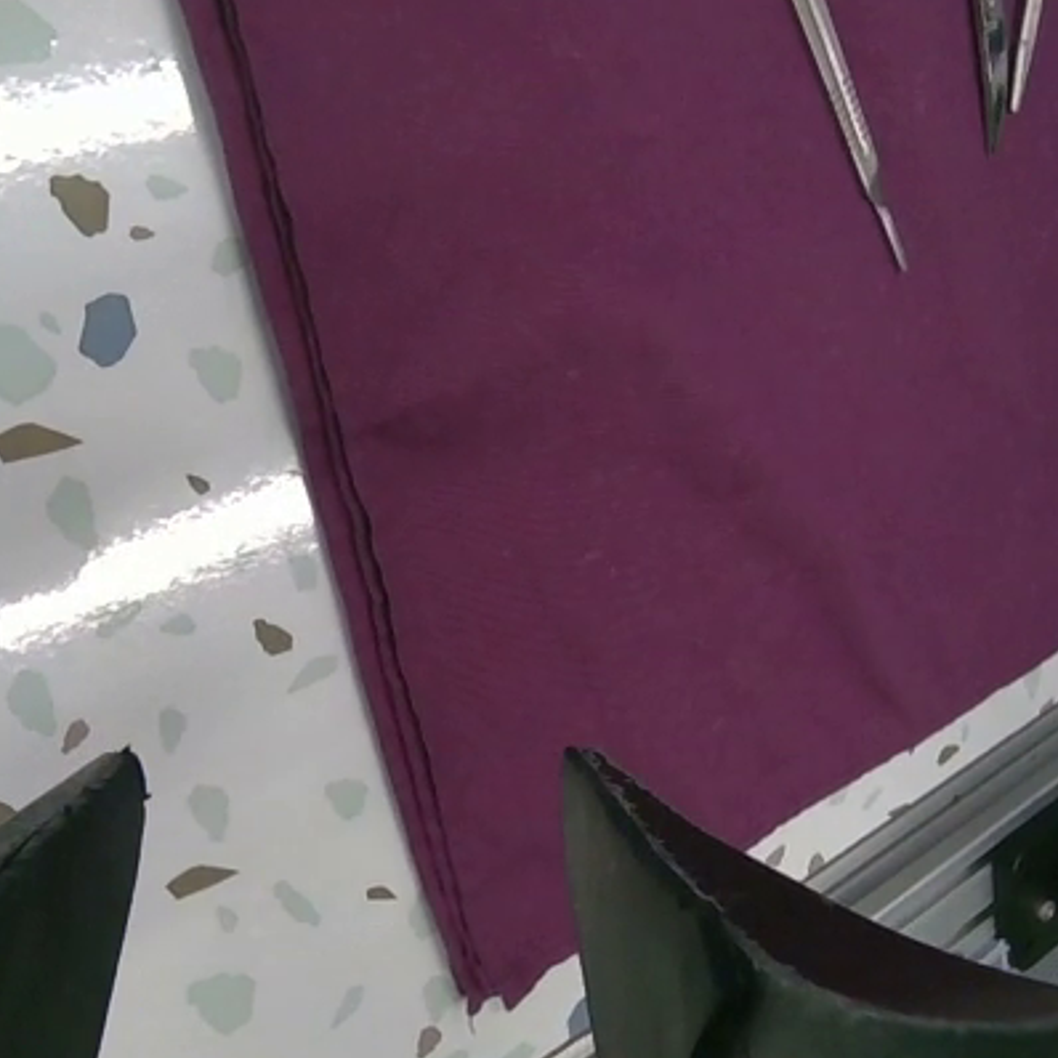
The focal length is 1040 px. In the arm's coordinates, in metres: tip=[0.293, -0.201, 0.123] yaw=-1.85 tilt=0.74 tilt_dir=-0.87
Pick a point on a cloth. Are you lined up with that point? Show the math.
Cloth: pixel (607, 423)
Spot straight below the gripper: (153, 591)
Offset right in the picture ≈ 0.128 m
Offset up in the picture ≈ 0.035 m
Picture right, in the arm's axes = (cos(yaw), sin(yaw)) = (cos(-1.85), sin(-1.85)) = (-0.276, -0.961)
Picture up, in the arm's axes = (-sin(yaw), cos(yaw)) = (0.961, -0.276)
Move = offset right × picture right + offset up × picture up = 0.128 × (-0.276, -0.961) + 0.035 × (0.961, -0.276) = (-0.002, -0.133) m
Target = tip + move = (0.293, -0.201) + (-0.002, -0.133) = (0.291, -0.334) m
Distance to move = √((-0.002)² + (-0.133)²) = 0.133 m
Lined up (within 0.02 m)? 0.133 ≥ 0.02, so no
